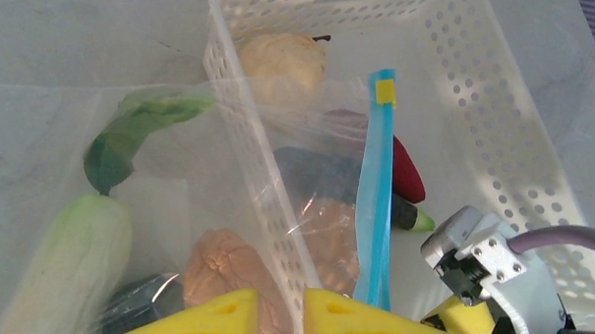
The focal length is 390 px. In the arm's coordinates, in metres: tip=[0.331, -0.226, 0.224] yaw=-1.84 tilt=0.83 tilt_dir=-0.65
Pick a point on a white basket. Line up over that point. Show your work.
White basket: pixel (481, 74)
Where the gripper would land: (189, 293)
Error right in the picture ≈ 0.266 m
Error up in the picture ≈ 0.194 m
Picture right, in the arm's axes = (cos(yaw), sin(yaw)) = (cos(-1.84), sin(-1.84)) = (-0.266, -0.964)
Picture up, in the arm's axes = (-sin(yaw), cos(yaw)) = (0.964, -0.266)
Move = error right * picture right + error up * picture up = 0.266 * (-0.266, -0.964) + 0.194 * (0.964, -0.266) = (0.116, -0.308) m
New position = tip + move = (0.331, -0.226) + (0.116, -0.308) = (0.447, -0.534) m
Distance to move = sqrt(0.116^2 + (-0.308)^2) = 0.329 m
Already lined up (within 0.02 m)? 0.329 >= 0.02, so no
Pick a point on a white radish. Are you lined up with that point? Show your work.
White radish: pixel (63, 270)
Where the gripper would land: (189, 293)
Error right in the picture ≈ -0.067 m
Error up in the picture ≈ 0.012 m
Picture right, in the arm's axes = (cos(yaw), sin(yaw)) = (cos(-1.84), sin(-1.84)) = (-0.266, -0.964)
Picture up, in the arm's axes = (-sin(yaw), cos(yaw)) = (0.964, -0.266)
Move = error right * picture right + error up * picture up = -0.067 * (-0.266, -0.964) + 0.012 * (0.964, -0.266) = (0.029, 0.061) m
New position = tip + move = (0.331, -0.226) + (0.029, 0.061) = (0.360, -0.165) m
Distance to move = sqrt(0.029^2 + 0.061^2) = 0.068 m
Lined up (within 0.02 m)? 0.068 >= 0.02, so no
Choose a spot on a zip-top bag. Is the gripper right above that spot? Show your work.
Zip-top bag: pixel (167, 157)
Where the gripper would land: (189, 293)
Error right in the picture ≈ -0.011 m
Error up in the picture ≈ 0.096 m
Picture right, in the arm's axes = (cos(yaw), sin(yaw)) = (cos(-1.84), sin(-1.84)) = (-0.266, -0.964)
Picture up, in the arm's axes = (-sin(yaw), cos(yaw)) = (0.964, -0.266)
Move = error right * picture right + error up * picture up = -0.011 * (-0.266, -0.964) + 0.096 * (0.964, -0.266) = (0.095, -0.015) m
New position = tip + move = (0.331, -0.226) + (0.095, -0.015) = (0.426, -0.241) m
Distance to move = sqrt(0.095^2 + (-0.015)^2) = 0.096 m
Lined up (within 0.02 m)? 0.096 >= 0.02, so no
